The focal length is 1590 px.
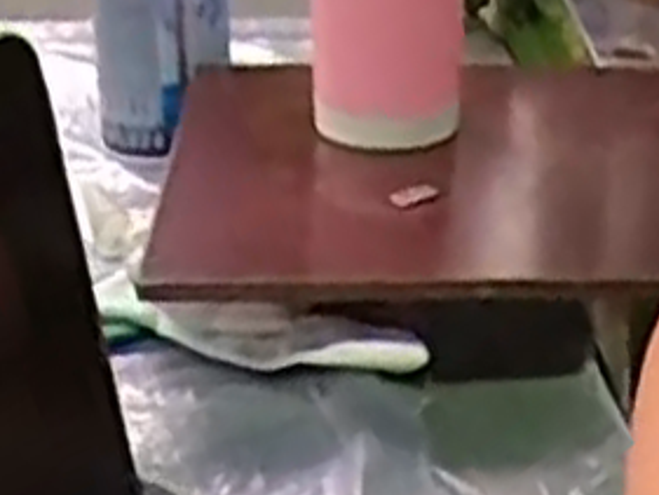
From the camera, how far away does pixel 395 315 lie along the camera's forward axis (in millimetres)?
560

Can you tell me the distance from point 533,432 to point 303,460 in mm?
76

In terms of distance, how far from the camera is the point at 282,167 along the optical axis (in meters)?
0.633

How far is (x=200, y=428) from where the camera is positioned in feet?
1.745

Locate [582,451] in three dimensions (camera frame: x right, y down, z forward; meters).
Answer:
(0.082, 0.066, 0.514)

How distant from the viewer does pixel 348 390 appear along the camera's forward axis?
1.798 feet

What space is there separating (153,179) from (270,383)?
194mm

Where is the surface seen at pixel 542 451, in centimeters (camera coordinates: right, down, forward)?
(6.9, 6.6, 51.4)

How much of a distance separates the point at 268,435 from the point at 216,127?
17.4 cm

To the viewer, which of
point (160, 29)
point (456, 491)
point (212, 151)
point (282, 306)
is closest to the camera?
point (456, 491)

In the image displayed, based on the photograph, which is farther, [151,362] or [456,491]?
[151,362]

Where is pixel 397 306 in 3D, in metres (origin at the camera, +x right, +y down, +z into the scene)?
(0.024, 0.020, 0.555)

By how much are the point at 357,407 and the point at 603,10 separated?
0.337 metres

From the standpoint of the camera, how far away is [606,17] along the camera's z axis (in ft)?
2.610

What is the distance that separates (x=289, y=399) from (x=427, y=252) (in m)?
0.081

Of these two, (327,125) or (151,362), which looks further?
(327,125)

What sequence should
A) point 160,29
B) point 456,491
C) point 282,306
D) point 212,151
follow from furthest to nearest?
1. point 160,29
2. point 212,151
3. point 282,306
4. point 456,491

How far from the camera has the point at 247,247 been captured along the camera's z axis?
584mm

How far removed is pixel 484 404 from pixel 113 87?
0.952ft

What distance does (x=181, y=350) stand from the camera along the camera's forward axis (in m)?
0.585

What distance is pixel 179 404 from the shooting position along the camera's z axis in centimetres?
54.9

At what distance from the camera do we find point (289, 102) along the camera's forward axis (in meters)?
0.675

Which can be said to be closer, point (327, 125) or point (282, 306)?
point (282, 306)
